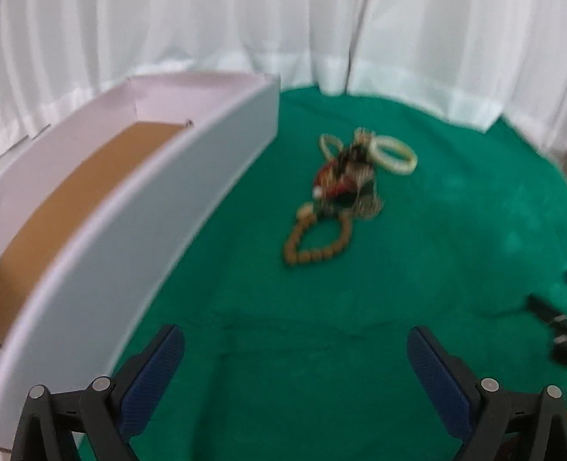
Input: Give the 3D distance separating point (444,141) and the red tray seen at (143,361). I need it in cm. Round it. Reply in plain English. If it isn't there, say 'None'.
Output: None
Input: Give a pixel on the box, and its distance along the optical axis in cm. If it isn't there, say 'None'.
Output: (158,206), 18 cm
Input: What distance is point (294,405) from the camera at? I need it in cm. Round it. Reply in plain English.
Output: Close to 16 cm.
